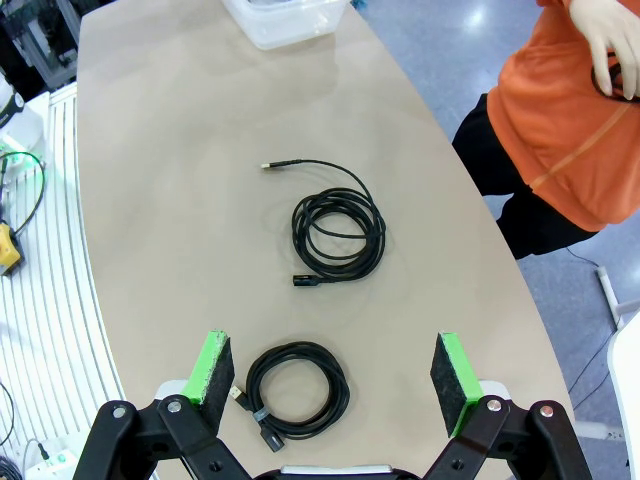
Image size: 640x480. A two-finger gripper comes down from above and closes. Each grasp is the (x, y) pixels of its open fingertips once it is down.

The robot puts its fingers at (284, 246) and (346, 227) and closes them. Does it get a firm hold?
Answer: Yes

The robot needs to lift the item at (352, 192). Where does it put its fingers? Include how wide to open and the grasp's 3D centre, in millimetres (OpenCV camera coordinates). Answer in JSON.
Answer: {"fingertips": [[330, 249], [341, 223]], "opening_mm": 41, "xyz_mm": [19, -17, 497]}

